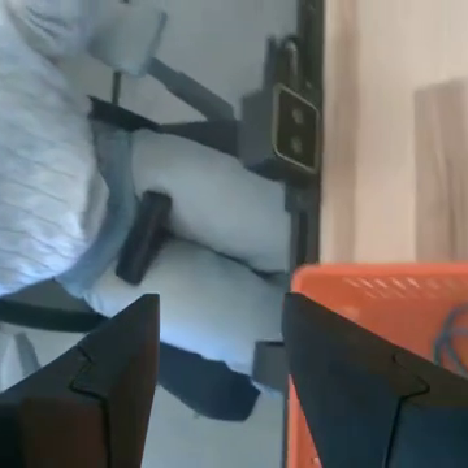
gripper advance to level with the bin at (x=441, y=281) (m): 0.058
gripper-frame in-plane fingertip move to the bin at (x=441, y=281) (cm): 9.4 to the right, 2.1 down
